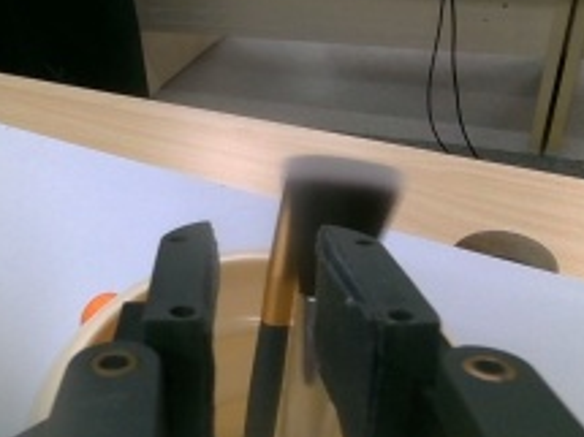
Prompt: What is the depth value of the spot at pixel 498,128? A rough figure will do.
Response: 151 centimeters

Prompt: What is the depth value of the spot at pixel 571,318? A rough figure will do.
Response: 26 centimeters

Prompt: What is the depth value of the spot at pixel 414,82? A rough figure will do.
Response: 163 centimeters

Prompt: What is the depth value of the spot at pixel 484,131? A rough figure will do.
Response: 153 centimeters

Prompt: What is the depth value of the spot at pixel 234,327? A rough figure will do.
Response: 17 centimeters

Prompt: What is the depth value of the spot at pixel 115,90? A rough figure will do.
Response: 131 centimeters

